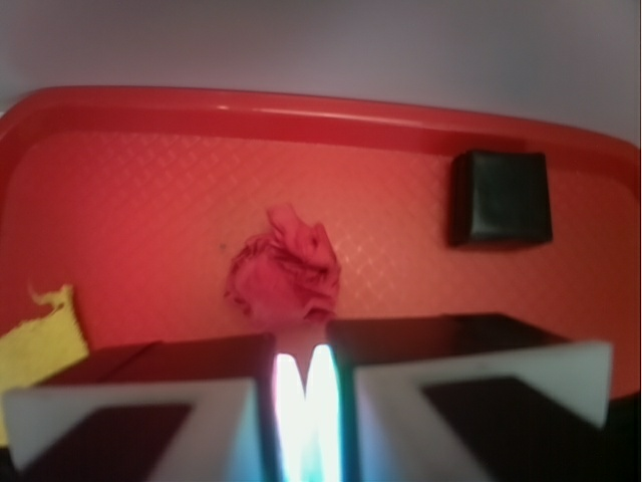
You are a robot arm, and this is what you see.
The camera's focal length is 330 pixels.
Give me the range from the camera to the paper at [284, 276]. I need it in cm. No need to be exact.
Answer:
17 cm.
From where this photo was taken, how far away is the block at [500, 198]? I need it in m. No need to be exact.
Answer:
0.16 m.
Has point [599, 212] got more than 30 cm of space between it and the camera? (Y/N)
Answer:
N.
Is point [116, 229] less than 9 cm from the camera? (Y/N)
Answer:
N.
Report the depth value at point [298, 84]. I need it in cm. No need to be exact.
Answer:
16 cm.
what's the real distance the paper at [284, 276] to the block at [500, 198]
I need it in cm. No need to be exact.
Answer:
11 cm.
